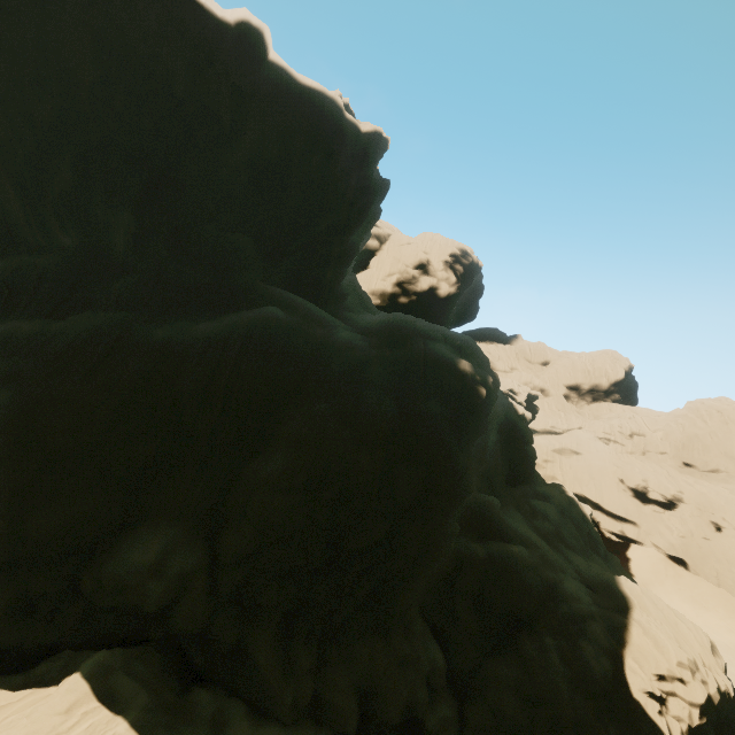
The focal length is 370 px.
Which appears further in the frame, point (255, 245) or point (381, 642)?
point (255, 245)

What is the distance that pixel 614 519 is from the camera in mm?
54844

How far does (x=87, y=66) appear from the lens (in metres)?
19.6

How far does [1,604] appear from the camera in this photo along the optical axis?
15438 millimetres

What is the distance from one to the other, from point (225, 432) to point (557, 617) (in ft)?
77.2

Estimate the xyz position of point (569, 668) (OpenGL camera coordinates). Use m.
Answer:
(11.14, -16.66, -20.31)

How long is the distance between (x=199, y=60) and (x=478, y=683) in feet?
137

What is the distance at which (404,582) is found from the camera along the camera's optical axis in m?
21.3

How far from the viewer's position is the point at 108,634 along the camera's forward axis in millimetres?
16375

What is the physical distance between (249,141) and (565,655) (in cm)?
3983

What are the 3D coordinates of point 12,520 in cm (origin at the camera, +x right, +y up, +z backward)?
(-1563, -674, -1616)

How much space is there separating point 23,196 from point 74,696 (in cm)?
2603

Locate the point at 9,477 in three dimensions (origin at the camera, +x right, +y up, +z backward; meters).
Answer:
(-16.21, -4.97, -16.66)

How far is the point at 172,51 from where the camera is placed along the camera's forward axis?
21922 millimetres

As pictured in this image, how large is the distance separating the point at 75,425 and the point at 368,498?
15.7m

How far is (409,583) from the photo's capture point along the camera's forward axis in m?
21.3

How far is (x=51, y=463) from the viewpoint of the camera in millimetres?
18000

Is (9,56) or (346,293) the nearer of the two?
(9,56)

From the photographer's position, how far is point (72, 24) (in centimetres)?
1872

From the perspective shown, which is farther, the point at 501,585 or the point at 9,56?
the point at 501,585

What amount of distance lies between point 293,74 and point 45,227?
2034cm

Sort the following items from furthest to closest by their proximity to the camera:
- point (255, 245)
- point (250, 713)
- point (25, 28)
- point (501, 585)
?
point (255, 245)
point (501, 585)
point (25, 28)
point (250, 713)

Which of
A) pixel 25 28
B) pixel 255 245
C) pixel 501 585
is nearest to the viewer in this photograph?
pixel 25 28
